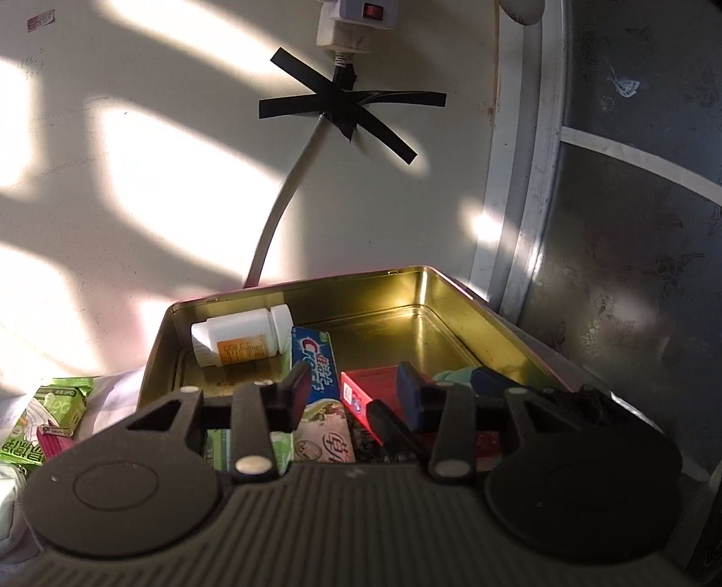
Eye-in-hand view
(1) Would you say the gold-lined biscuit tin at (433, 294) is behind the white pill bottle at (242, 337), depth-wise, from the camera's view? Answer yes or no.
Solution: Yes.
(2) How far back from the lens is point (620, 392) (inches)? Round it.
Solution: 15in.
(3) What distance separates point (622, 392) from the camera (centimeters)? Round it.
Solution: 38cm.
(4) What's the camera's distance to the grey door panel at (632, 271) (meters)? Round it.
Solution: 0.34m.
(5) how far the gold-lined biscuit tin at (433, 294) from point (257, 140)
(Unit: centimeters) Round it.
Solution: 26cm.
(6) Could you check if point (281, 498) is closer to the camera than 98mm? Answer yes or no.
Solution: Yes.
